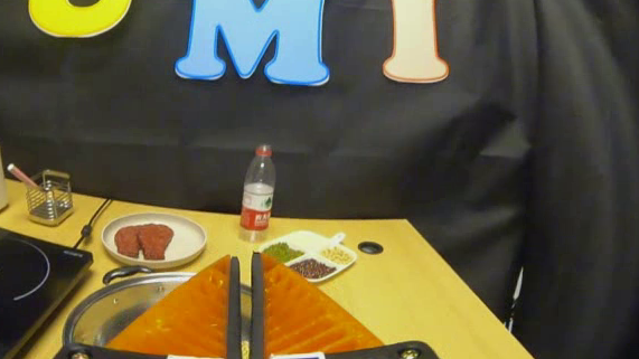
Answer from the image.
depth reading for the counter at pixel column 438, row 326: 20 inches
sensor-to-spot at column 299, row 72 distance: 30 inches
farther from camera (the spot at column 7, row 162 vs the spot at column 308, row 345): the spot at column 7, row 162
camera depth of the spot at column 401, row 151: 33 inches
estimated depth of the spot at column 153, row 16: 26 inches
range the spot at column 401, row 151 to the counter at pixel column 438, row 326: 19 inches
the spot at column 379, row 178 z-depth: 34 inches
